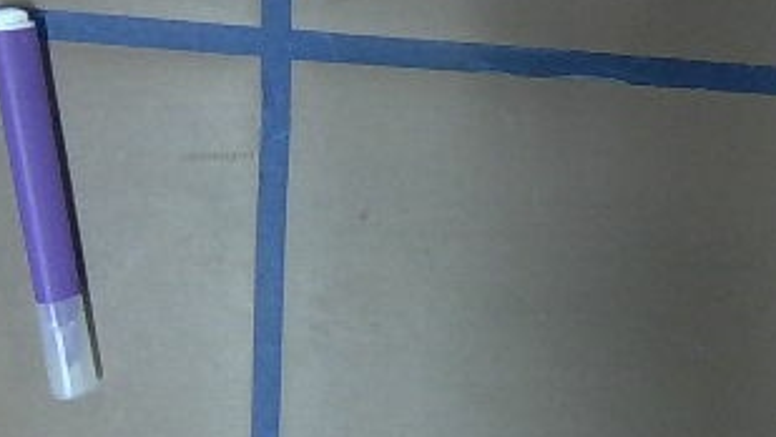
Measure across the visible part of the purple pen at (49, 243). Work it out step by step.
Physical span ≈ 13.8 cm
Endpoints: (7, 7), (77, 395)
Span in pixels = sqrt((77 - 7)^2 + (395 - 7)^2) = 394 px
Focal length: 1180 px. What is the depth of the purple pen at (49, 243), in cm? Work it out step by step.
Distance from the camera = focal length * physical span / span in pixels = 1180 * 13.8 / 394 = 41.3 cm
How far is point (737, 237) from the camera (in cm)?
42.5
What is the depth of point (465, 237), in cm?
41.7
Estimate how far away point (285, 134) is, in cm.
40.1
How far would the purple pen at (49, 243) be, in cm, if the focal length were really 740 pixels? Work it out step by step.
Distance from the camera = focal length * physical span / span in pixels = 740 * 13.8 / 394 = 25.9 cm
